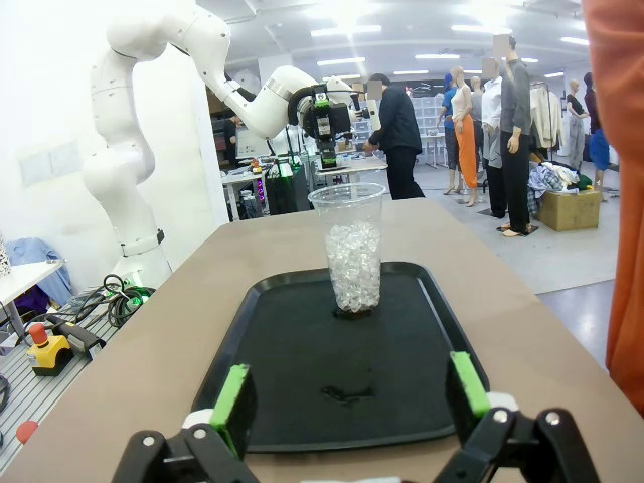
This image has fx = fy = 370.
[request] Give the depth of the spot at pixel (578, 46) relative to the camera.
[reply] 3.70 meters
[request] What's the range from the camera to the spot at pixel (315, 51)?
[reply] 4.78 meters
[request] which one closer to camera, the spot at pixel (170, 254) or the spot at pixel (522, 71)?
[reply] the spot at pixel (170, 254)
